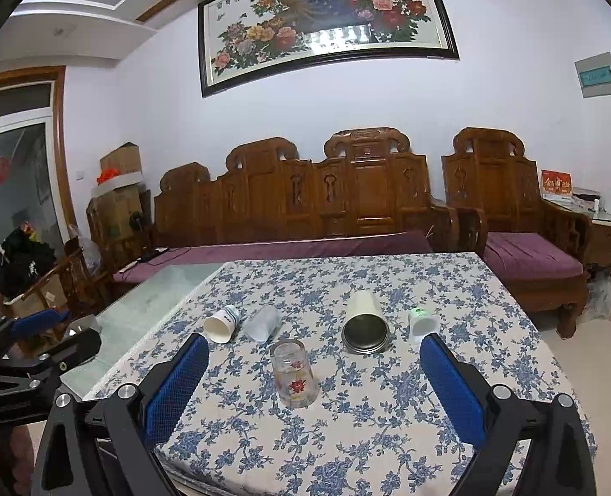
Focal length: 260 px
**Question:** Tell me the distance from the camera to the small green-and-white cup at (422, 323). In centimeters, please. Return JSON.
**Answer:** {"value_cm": 45.5}

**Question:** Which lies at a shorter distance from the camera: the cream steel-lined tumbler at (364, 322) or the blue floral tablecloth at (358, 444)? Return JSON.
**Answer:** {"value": "blue floral tablecloth"}

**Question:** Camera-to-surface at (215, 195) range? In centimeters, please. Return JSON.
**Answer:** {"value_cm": 183.1}

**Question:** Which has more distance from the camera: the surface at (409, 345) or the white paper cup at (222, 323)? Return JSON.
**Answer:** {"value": "white paper cup at (222, 323)"}

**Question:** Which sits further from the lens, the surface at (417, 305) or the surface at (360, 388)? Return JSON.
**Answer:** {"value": "surface at (417, 305)"}

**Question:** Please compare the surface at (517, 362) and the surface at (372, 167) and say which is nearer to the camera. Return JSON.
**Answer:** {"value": "surface at (517, 362)"}

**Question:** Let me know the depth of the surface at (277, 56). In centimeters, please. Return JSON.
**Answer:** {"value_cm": 144.7}

